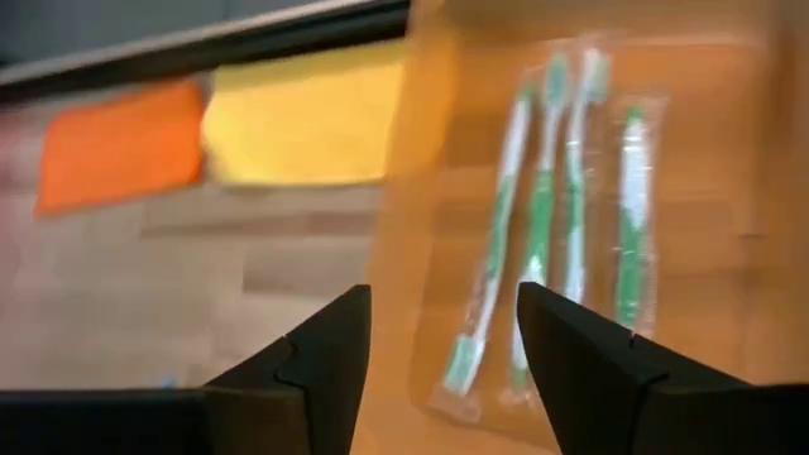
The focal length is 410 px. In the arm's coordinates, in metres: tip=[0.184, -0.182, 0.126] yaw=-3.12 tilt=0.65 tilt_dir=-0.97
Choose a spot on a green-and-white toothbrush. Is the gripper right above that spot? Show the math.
Green-and-white toothbrush: pixel (470, 341)
Where the gripper would land: (523, 299)
Gap right in the picture ≈ -0.030 m
Gap up in the picture ≈ -0.024 m
Picture right, in the arm's axes = (cos(yaw), sin(yaw)) = (cos(-3.12), sin(-3.12)) = (-1.000, -0.022)
Picture up, in the arm's axes = (-sin(yaw), cos(yaw)) = (0.022, -1.000)
Move = gap right · picture right + gap up · picture up = -0.030 · (-1.000, -0.022) + (-0.024) · (0.022, -1.000) = (0.029, 0.025) m
New position = tip + move = (0.184, -0.182) + (0.029, 0.025) = (0.213, -0.157) m
Length of the move = √(0.029² + 0.025²) = 0.038 m
Lined up (within 0.02 m)? 0.038 ≥ 0.02, so no
